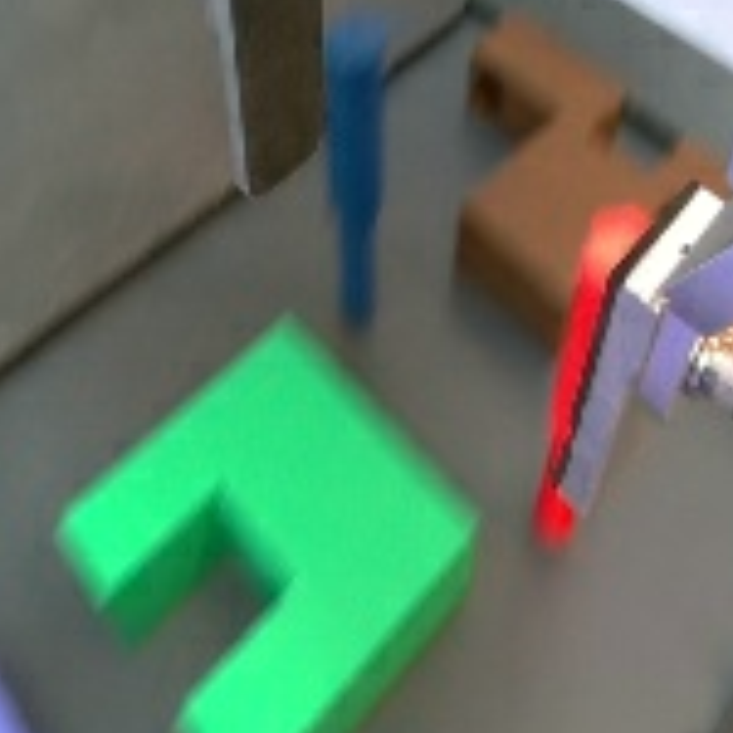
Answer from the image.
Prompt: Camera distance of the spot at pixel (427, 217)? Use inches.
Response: Roughly 14.7 in from the viewpoint.

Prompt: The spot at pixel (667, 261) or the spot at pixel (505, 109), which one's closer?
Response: The spot at pixel (667, 261) is closer to the camera.

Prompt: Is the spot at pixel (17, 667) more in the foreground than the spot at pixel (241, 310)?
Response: yes

